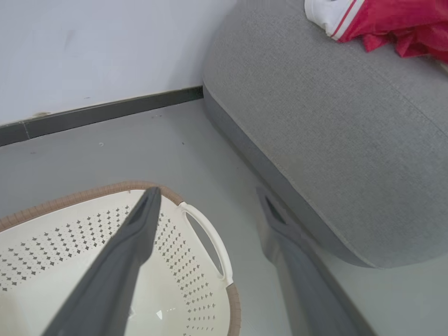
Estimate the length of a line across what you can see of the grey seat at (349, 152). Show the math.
Real size ~ 36.3 cm
Edge pixels: (316, 239), (391, 46)
Size in pixels = sqrt((391 - 316)**2 + (239 - 46)**2) = 207 px
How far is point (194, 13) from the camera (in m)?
0.439
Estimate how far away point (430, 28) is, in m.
0.271
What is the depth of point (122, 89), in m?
0.489
